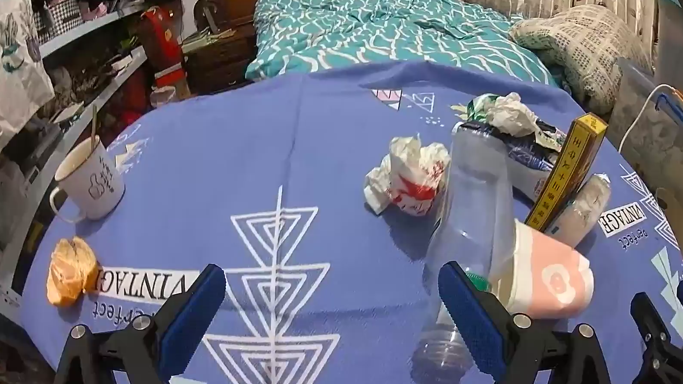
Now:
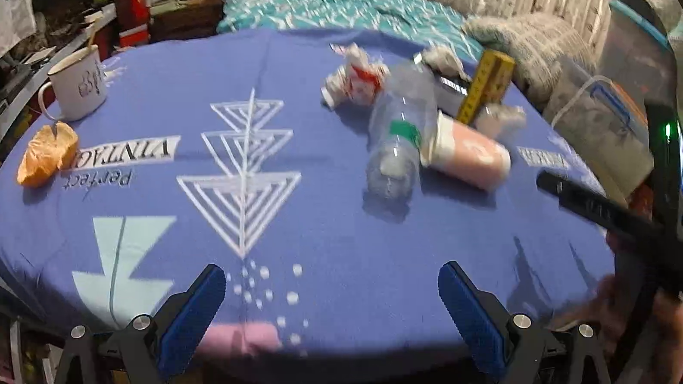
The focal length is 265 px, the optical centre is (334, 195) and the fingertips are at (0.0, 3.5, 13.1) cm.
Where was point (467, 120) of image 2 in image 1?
[546, 212]
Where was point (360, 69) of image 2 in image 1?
[411, 182]
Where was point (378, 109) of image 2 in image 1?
[435, 240]
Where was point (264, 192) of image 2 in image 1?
[297, 362]
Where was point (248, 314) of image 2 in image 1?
out of view
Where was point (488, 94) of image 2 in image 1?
[574, 180]
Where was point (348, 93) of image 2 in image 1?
[397, 201]
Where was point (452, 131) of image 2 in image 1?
[530, 256]
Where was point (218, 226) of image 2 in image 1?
out of view
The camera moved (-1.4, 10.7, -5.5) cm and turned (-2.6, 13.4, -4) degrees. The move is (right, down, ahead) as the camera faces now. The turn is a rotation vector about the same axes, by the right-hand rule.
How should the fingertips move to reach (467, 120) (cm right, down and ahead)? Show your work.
Match in image 1: (546, 212)
Lens distortion: too large to triangulate
Estimated depth ~ 27.6 cm
Right of the camera ~ 15.7 cm
Down from the camera ~ -8.9 cm
Offset = (right, down, depth) - fingertips = (15.7, -8.9, 27.6) - (0.0, 3.5, 13.1) = (15.7, -12.4, 14.5) cm
Between the fingers? no
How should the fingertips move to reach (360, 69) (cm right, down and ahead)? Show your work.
Match in image 1: (411, 182)
Lens distortion: too large to triangulate
Estimated depth ~ 23.6 cm
Right of the camera ~ 2.5 cm
Down from the camera ~ -12.2 cm
Offset = (right, down, depth) - fingertips = (2.5, -12.2, 23.6) - (0.0, 3.5, 13.1) = (2.5, -15.7, 10.5) cm
Between the fingers? no
